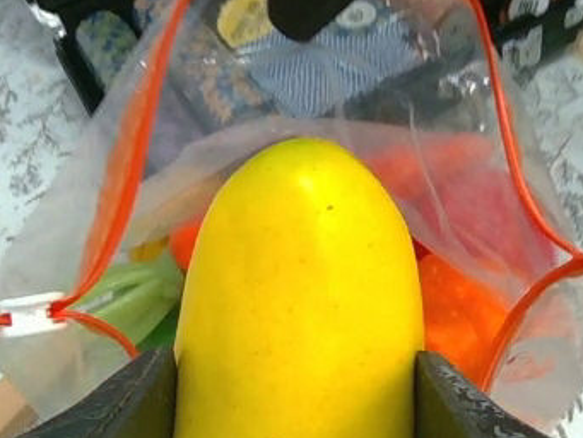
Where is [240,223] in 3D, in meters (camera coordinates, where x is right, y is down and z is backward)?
(-0.010, 0.001, -0.138)

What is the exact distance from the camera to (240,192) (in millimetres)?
141

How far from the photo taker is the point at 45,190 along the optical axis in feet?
1.574

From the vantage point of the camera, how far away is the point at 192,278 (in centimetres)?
14.7

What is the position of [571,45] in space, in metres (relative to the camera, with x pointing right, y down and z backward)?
(0.180, -0.111, -0.478)

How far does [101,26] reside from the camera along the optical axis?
0.503 m

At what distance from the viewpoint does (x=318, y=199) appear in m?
0.136

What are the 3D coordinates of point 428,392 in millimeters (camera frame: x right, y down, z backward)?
(24, 30, -126)

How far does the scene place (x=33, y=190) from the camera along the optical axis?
48.2cm

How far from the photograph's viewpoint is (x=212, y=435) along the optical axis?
131mm

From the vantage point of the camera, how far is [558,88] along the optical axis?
1.494ft

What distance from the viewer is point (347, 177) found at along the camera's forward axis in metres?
0.141

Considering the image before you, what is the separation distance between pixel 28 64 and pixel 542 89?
37.6 cm
